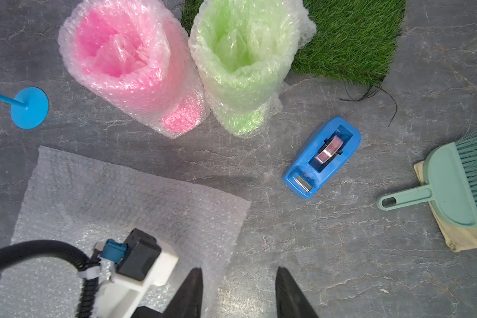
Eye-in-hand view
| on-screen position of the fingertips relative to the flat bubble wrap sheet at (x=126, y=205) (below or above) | below |
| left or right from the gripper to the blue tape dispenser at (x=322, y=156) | right |
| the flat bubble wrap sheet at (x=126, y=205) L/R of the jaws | left |
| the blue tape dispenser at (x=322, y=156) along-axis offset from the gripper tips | 192 millimeters |
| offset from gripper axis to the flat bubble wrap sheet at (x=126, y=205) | left 193 millimeters, down 113 millimeters |
